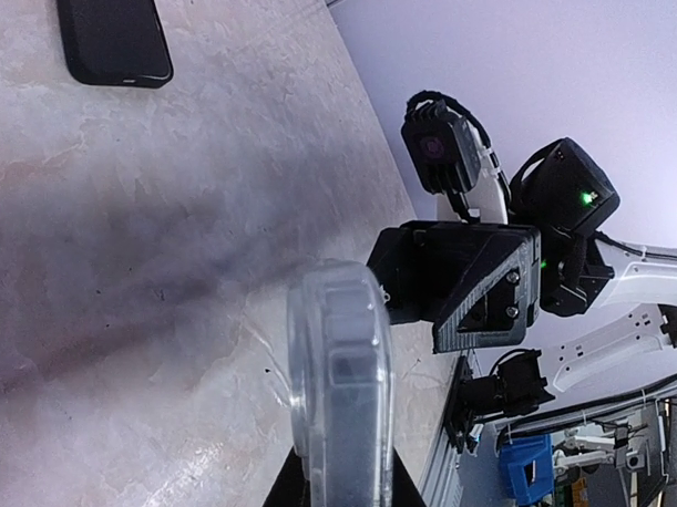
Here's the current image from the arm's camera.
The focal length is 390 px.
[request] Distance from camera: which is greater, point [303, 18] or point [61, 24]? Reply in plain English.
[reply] Point [303, 18], by depth.
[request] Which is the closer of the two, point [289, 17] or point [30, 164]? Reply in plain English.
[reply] It's point [30, 164].
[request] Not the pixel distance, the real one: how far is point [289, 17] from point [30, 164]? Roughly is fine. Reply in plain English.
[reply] About 17 in.
